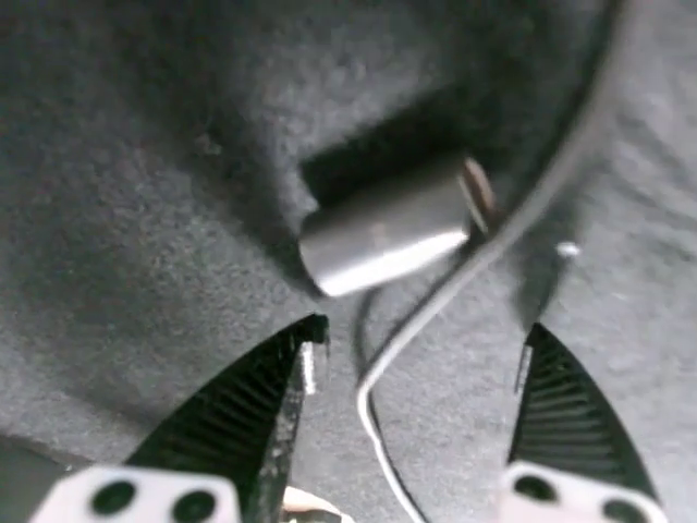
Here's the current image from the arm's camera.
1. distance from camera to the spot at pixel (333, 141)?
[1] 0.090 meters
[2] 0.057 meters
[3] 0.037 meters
1
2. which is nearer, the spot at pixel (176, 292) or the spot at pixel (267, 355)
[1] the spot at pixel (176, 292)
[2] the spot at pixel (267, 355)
2
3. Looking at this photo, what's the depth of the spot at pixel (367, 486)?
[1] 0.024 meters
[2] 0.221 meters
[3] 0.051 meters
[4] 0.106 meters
2
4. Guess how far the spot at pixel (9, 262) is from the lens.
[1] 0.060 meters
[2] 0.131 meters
2
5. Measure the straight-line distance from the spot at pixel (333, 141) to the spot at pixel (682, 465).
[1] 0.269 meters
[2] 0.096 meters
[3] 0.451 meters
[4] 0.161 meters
4
